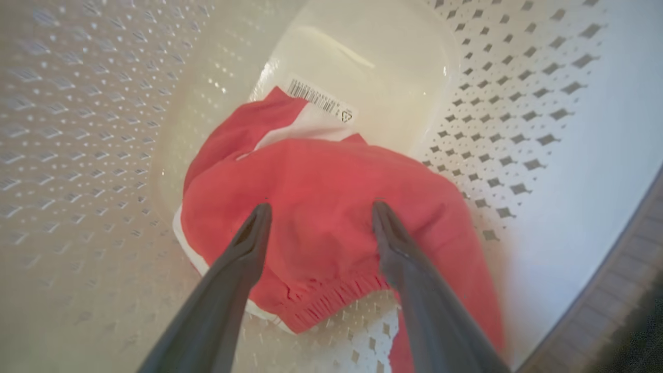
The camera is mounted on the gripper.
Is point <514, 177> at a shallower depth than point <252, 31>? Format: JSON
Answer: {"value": true}
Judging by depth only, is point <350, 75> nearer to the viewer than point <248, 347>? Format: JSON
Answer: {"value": false}
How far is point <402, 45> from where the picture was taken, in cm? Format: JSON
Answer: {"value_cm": 20.6}
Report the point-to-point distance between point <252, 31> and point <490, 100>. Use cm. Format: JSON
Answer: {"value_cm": 18.2}
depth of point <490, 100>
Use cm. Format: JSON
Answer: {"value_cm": 16.3}
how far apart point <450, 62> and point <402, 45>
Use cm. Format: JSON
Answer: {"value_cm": 4.1}
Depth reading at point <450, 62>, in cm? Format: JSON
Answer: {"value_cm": 19.4}
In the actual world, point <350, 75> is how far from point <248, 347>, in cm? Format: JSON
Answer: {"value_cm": 22.2}
